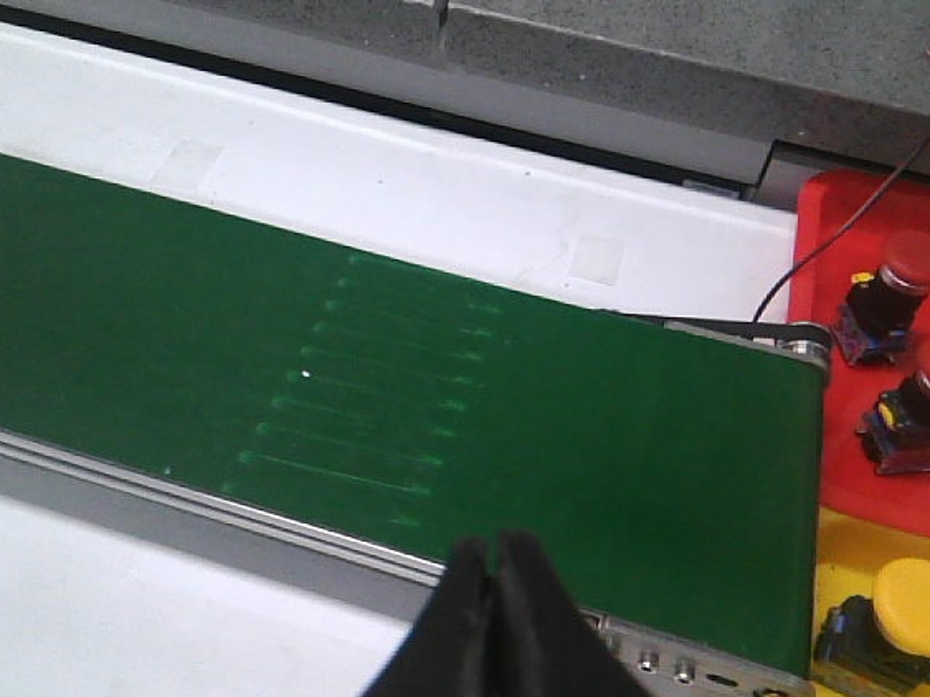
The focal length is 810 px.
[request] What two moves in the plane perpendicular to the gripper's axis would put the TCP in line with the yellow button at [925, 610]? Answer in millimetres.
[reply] right by 157 millimetres; down by 116 millimetres
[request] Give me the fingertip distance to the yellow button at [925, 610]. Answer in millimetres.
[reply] 251 millimetres
